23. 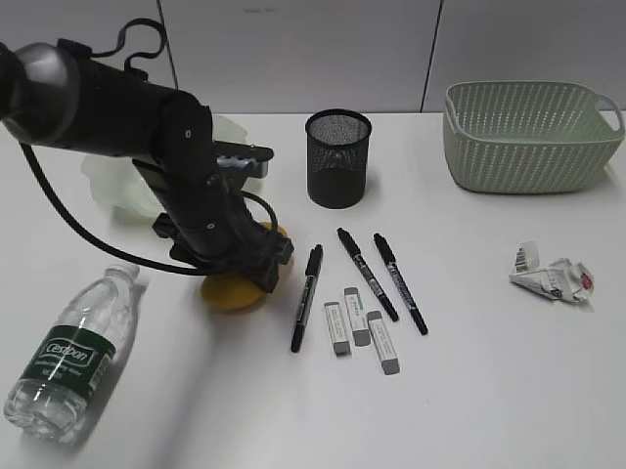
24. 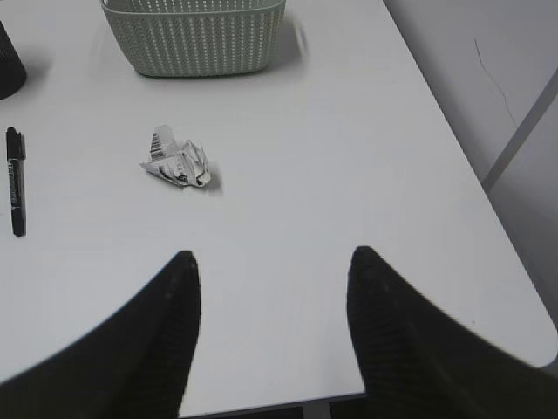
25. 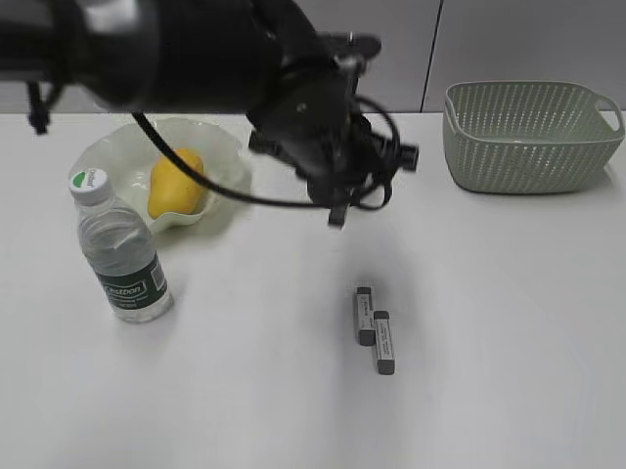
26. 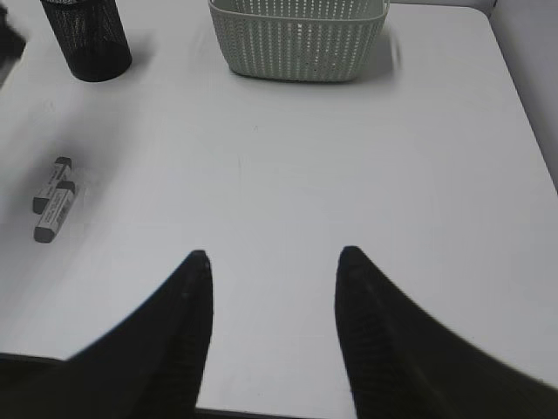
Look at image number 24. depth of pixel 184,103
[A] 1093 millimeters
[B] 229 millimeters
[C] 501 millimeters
C
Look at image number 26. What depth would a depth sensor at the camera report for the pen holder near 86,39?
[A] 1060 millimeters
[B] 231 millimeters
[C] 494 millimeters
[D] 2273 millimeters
C
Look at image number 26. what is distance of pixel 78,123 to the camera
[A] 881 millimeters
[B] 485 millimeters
B
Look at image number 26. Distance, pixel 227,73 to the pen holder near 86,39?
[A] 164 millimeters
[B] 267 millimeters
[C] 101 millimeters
A
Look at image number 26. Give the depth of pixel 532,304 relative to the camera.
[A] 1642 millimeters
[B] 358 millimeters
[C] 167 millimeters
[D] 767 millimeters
B
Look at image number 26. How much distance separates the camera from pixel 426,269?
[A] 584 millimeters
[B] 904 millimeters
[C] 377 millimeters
C
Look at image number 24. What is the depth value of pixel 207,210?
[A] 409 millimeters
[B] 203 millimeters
A
